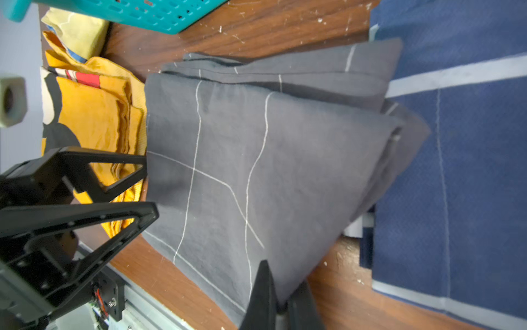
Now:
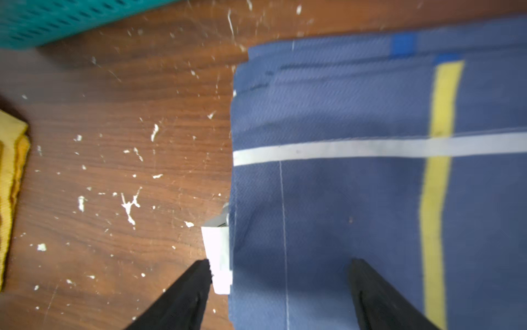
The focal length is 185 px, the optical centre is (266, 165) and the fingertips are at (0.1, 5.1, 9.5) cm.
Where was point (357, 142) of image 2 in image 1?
out of view
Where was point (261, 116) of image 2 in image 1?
[421, 37]
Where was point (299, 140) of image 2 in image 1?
[471, 61]
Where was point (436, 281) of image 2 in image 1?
out of view
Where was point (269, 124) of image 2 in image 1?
[429, 47]
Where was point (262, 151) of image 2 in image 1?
[417, 80]
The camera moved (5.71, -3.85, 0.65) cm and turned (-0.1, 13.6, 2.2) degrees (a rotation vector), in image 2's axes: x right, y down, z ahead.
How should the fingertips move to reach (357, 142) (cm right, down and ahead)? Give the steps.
In image 1: out of view, so can't triangulate
Estimated depth ≈ 10.0 cm
Right of the camera = (x − centre x) × depth ÷ focal length = (357 − 266) × 10.0 ÷ 185 = 4.9 cm
Down from the camera = (y − centre y) × depth ÷ focal length = (142 − 165) × 10.0 ÷ 185 = -1.2 cm
Offset = (right, down, depth) − fingertips = (4.9, -1.2, 10.0) − (0.1, 5.1, 9.5) = (4.8, -6.3, 0.5) cm
Would closing now pinch that exact spot? no
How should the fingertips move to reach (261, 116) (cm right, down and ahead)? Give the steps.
In image 1: (421, 37)
Lens distortion: small
Corrected for the turn = (421, 37) rotated by (0.1, -13.6, -2.2) degrees = (354, 51)
Disparity in x = 354 − 261 = 93 px
Pixels from centre = 354 − 266 = 88 px
Depth = (focal length × move right − pixels from centre × move ahead) ÷ disparity = (185 × 5.71 − 88 × 0.65) ÷ 93 = (1056.35 − 57.2) ÷ 93 = 999.15 ÷ 93 = 10.7 cm
Right of the camera ≈ -0.3 cm
Down from the camera ≈ -2.7 cm
Offset = (right, down, depth) − fingertips = (-0.3, -2.7, 10.7) − (0.1, 5.1, 9.5) = (-0.4, -7.8, 1.2) cm
Would closing now pinch that exact spot? no
